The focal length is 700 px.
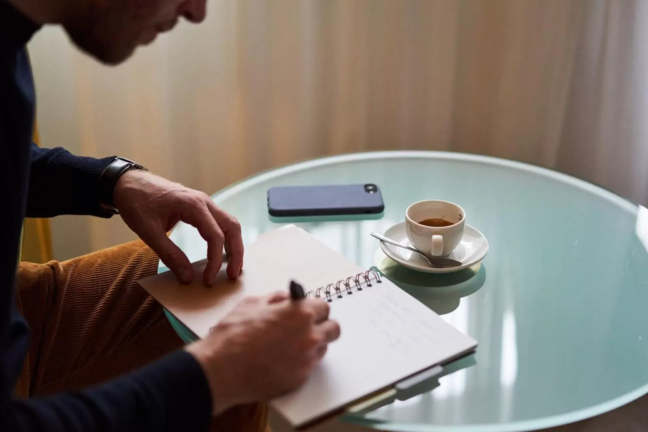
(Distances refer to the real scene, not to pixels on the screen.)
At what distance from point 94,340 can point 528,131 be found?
105cm

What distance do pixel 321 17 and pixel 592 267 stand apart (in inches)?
33.3

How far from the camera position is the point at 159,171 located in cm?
171

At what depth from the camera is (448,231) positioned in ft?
3.01

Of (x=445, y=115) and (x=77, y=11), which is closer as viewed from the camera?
(x=77, y=11)

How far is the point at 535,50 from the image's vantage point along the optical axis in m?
1.50

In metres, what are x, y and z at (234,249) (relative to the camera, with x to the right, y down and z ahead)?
(-0.12, 0.04, 0.92)

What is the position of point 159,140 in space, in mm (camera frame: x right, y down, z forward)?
(-392, -180, 1673)

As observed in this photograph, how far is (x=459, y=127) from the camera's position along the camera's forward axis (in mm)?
1636

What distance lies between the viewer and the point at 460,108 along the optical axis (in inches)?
63.6

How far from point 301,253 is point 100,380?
35 cm

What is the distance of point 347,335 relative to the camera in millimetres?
775

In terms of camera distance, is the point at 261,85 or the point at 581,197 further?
the point at 261,85

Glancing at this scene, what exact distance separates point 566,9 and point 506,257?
0.69 m

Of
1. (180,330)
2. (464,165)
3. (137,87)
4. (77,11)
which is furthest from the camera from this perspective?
(137,87)

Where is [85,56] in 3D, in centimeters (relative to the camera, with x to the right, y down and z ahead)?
(-53, -35, 157)

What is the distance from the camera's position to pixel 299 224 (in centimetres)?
110

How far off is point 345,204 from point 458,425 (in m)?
0.49

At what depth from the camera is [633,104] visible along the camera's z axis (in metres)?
1.49

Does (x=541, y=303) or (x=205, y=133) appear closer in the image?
(x=541, y=303)

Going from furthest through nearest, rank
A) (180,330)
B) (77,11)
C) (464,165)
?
(464,165), (180,330), (77,11)

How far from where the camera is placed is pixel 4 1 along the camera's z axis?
650 mm

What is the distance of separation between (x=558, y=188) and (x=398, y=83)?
0.52m
